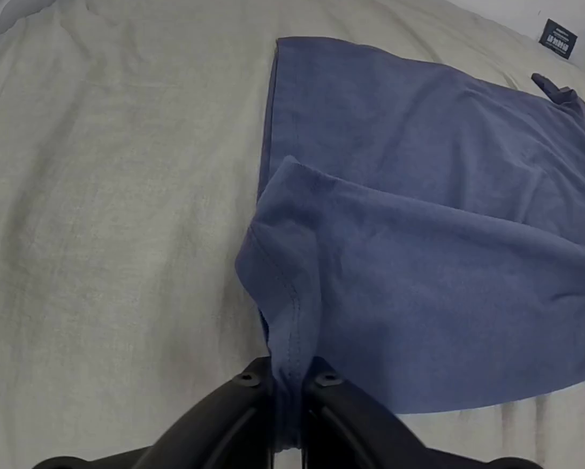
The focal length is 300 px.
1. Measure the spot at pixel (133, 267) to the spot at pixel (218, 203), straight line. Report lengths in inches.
2.5
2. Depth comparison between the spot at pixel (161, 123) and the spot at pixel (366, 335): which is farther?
spot at pixel (161, 123)
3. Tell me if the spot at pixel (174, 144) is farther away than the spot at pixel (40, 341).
Yes
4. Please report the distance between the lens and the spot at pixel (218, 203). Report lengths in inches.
7.2
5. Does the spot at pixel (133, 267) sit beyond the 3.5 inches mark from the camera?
Yes
